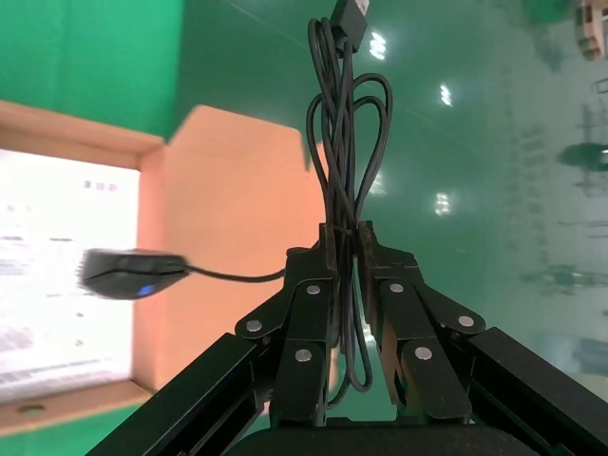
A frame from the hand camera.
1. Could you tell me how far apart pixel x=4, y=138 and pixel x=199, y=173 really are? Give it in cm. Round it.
17 cm
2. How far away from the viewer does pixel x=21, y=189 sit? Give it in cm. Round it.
37 cm
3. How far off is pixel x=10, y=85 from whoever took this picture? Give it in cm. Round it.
37 cm
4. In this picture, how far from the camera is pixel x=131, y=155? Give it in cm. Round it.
44 cm
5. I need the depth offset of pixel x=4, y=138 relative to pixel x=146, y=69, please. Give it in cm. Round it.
-10 cm
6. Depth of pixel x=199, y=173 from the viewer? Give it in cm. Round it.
43 cm
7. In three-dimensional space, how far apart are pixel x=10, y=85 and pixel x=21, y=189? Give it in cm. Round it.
9 cm
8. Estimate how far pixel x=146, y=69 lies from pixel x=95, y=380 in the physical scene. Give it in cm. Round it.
33 cm
